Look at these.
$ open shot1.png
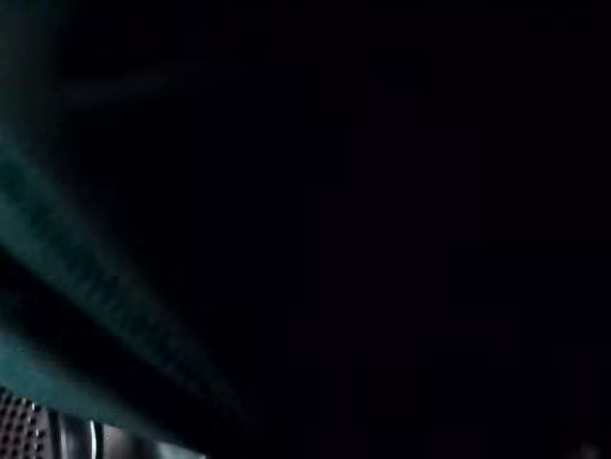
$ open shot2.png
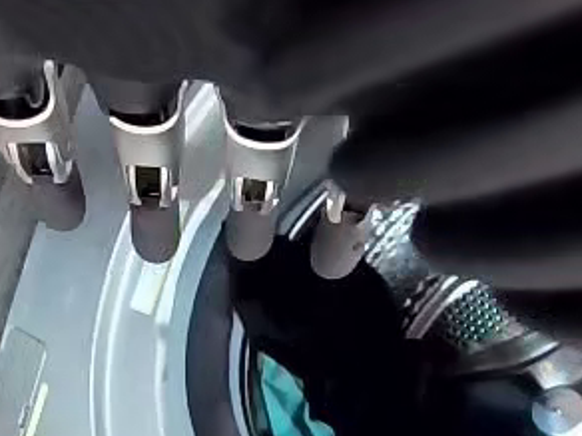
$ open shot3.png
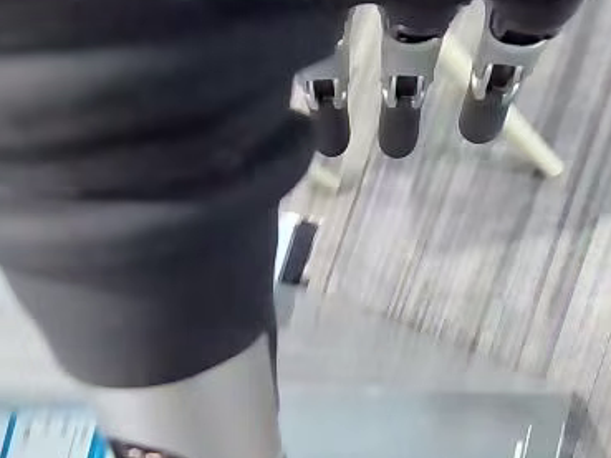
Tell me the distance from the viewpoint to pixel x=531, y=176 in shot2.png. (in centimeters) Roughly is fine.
Depth: 6 cm.

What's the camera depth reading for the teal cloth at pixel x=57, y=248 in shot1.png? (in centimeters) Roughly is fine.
Around 8 cm.

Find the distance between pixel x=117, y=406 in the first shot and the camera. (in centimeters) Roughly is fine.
10 cm.

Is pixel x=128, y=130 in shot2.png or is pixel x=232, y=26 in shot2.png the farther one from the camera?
I'd go with pixel x=128, y=130 in shot2.png.

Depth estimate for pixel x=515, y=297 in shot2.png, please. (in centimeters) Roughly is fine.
8 cm.

